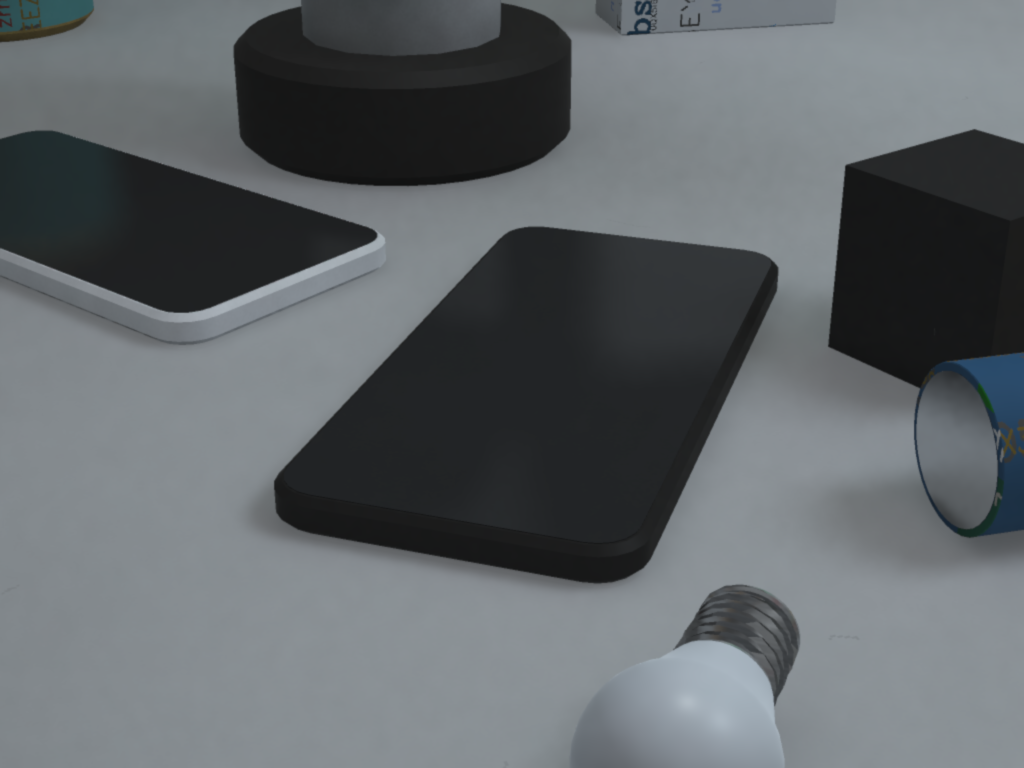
Do you think the phone at [540, 407] or the bulb at [699, 693] is closer to the camera?
Answer: The bulb
Tell me the distance from the viewpoint to the cube at [931, 255]. Give it in inches. Round it.
Answer: ~14 inches
Now find how far the spot at [267, 420] is from the cube at [931, 255]. Give it in inches. Round it.
Answer: ~6 inches
how far apart the phone at [540, 407] and the spot at [270, 345]
Give it in inches. Round it.
Answer: ~3 inches
Estimate how far from the lens the spot at [134, 247] is. Give it in inches. Round it.
Answer: ~16 inches
What's the camera depth reading for the spot at [211, 181] (inches)? Round it.
Answer: ~18 inches
Where along the depth axis is the spot at [452, 398], counting from the camera (inches)? Round it.
Answer: ~13 inches
